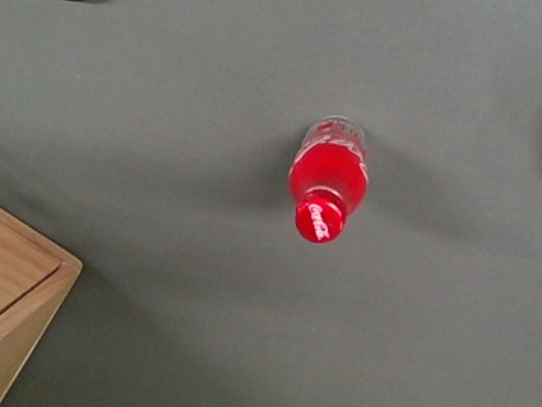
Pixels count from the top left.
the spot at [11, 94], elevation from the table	0 millimetres
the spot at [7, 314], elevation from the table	109 millimetres
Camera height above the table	476 millimetres
